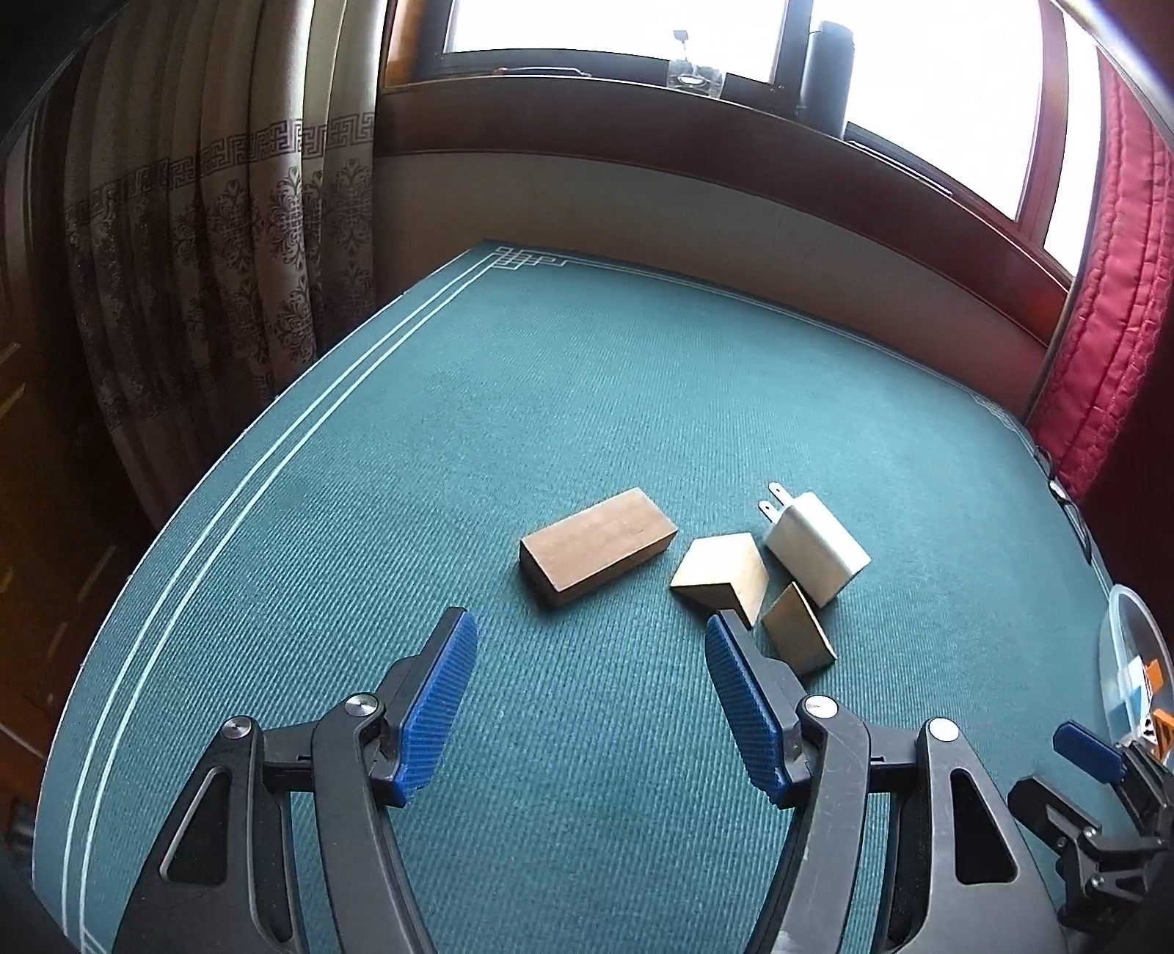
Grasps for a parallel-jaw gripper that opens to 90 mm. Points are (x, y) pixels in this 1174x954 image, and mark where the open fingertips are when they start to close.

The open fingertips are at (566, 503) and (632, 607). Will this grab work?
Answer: Yes

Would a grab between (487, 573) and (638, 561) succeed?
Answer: No

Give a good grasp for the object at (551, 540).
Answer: [[565, 510], [635, 596]]

